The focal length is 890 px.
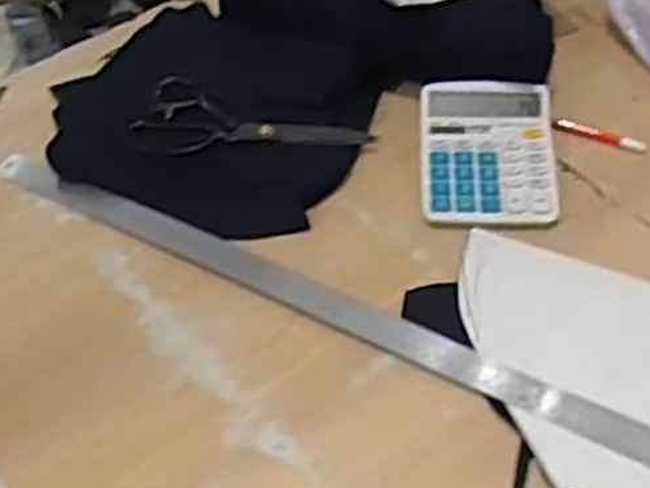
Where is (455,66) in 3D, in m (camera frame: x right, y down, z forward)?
(0.125, -0.170, 0.856)

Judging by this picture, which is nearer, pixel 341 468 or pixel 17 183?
pixel 341 468

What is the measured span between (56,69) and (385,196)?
0.39 m

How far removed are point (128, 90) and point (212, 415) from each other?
1.174 ft

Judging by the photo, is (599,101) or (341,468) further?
(599,101)

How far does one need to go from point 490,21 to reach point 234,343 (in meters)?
0.40

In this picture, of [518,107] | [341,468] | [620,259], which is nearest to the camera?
[341,468]

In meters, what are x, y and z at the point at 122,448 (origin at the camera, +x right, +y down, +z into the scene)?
(-0.151, 0.152, 0.659)

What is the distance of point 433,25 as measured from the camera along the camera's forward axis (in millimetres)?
841

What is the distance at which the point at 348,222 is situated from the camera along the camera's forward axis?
79.3 centimetres

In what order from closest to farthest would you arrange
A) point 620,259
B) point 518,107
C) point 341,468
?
point 341,468, point 620,259, point 518,107

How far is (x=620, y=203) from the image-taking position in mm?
788

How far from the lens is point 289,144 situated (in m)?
0.82

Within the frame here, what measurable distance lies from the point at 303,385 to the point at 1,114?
0.45m

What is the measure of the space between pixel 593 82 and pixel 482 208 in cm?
21.4

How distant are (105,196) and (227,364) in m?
0.22

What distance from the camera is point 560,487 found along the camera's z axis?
2.038 ft

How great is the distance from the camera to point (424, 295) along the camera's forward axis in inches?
28.73

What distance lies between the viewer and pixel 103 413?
0.68 m

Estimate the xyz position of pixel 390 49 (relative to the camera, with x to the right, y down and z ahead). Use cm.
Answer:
(6.1, -18.2, 83.6)

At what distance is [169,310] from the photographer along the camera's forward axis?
73.6 centimetres

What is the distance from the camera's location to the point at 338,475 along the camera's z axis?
0.63 metres

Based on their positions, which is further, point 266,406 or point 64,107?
point 64,107
